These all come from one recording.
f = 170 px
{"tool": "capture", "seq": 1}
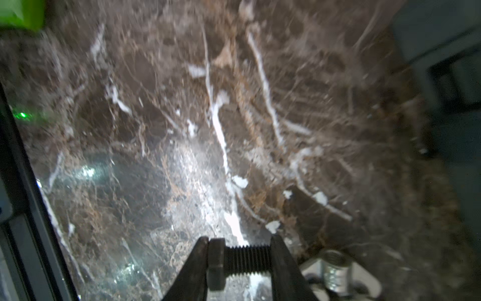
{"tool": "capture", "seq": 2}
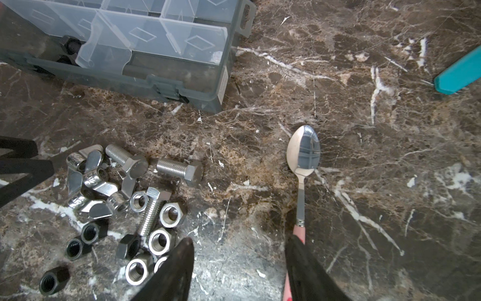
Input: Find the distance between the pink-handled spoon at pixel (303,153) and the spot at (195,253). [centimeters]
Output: 15.0 cm
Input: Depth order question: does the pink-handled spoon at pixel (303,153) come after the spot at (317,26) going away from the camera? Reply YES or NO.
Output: NO
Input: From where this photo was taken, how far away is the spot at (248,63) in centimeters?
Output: 22.3 cm
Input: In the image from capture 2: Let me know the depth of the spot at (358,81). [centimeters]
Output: 20.6 cm
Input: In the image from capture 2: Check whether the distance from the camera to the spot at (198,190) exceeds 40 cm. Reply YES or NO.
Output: NO
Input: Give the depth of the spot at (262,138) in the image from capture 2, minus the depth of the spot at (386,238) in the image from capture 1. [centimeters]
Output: 8.6 cm
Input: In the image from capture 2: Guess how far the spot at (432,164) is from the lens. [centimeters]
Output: 18.0 cm
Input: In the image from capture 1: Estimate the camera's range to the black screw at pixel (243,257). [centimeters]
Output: 8.8 cm
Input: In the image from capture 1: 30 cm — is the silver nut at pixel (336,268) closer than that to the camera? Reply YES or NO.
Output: YES
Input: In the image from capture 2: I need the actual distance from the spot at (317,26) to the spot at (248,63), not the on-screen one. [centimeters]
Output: 10.4 cm
